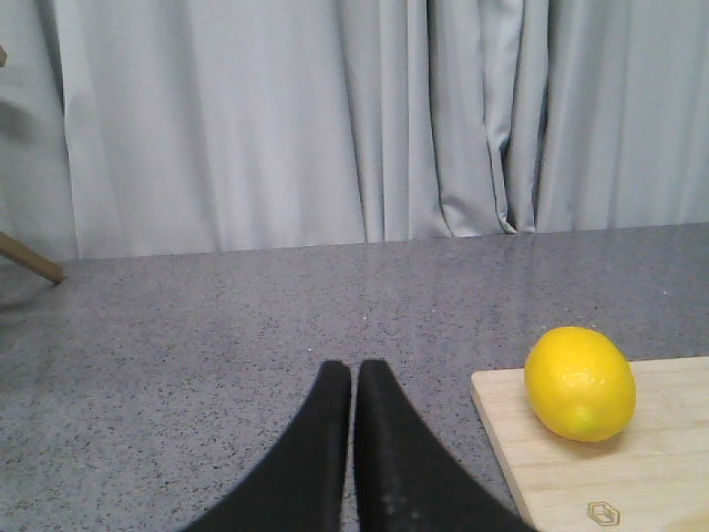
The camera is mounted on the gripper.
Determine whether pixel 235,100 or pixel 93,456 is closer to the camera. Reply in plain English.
Pixel 93,456 is closer.
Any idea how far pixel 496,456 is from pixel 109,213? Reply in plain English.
That's roughly 55.0 cm.
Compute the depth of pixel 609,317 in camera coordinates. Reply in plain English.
I'd say 53.6 cm.
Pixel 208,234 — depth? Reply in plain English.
Roughly 72.1 cm from the viewpoint.
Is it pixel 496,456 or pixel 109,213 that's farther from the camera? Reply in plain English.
Pixel 109,213, I'd say.
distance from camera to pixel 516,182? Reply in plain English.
About 70.7 cm.
